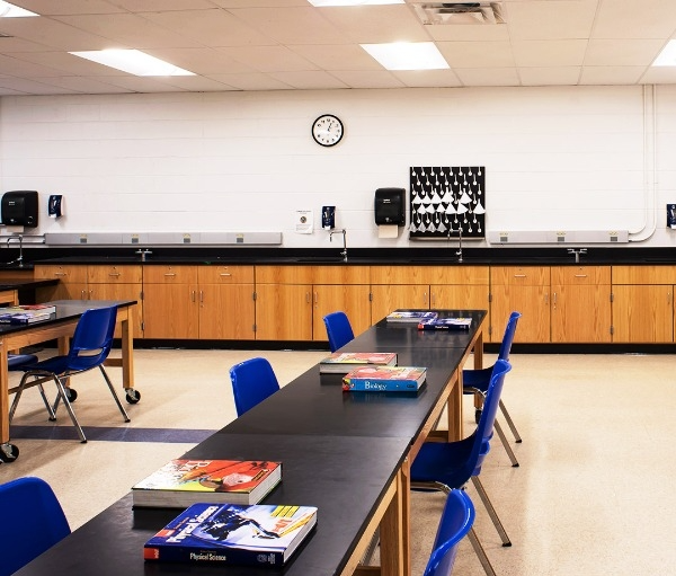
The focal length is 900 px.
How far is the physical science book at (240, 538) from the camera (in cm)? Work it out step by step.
Endpoints: (155, 533), (307, 536)
Physical size: about 29.7 cm
Apparent size = sqrt((307 - 155)^2 + (536 - 533)^2) = 152 px
Distance = focal length * physical size / apparent size = 900 * 29.7 / 152 = 175.9 cm
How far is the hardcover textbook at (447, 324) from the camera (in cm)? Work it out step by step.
Endpoints: (418, 324), (471, 324)
Physical size: about 29.9 cm
Apparent size = 471 - 418 = 53 px
Distance = focal length * physical size / apparent size = 900 * 29.9 / 53 = 507.7 cm
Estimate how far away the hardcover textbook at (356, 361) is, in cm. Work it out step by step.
Endpoints: (319, 362), (397, 362)
Physical size: about 32.7 cm
Apparent size = 397 - 319 = 78 px
Distance = focal length * physical size / apparent size = 900 * 32.7 / 78 = 377.3 cm
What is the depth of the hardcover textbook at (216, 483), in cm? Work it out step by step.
Endpoints: (136, 484), (278, 483)
Physical size: about 32.5 cm
Apparent size = sqrt((278 - 136)^2 + (484 - 483)^2) = 142 px
Distance = focal length * physical size / apparent size = 900 * 32.5 / 142 = 206.0 cm
